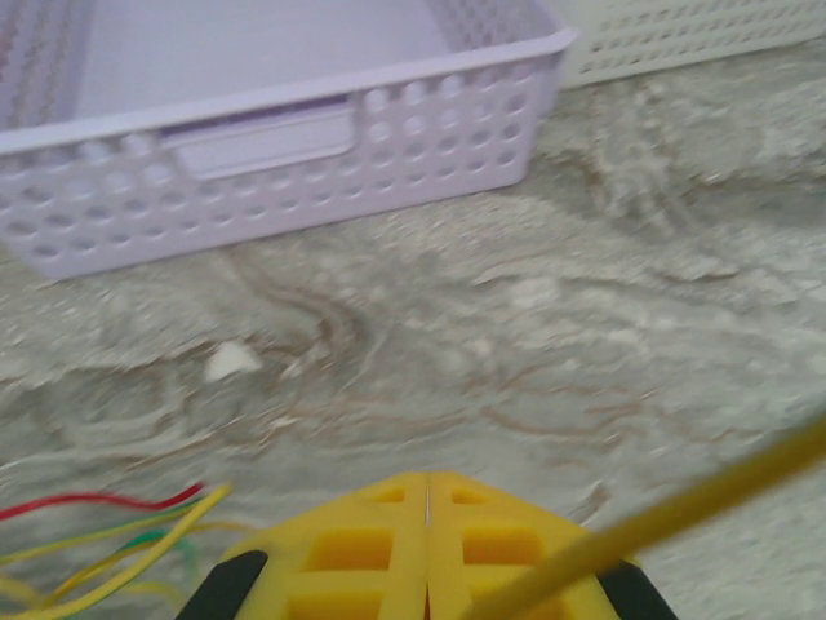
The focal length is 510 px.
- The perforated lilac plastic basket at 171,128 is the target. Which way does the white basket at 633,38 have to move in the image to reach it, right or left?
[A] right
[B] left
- B
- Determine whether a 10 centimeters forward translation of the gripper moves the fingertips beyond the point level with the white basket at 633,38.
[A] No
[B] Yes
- A
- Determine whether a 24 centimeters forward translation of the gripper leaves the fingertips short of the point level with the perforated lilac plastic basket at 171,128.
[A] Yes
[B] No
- B
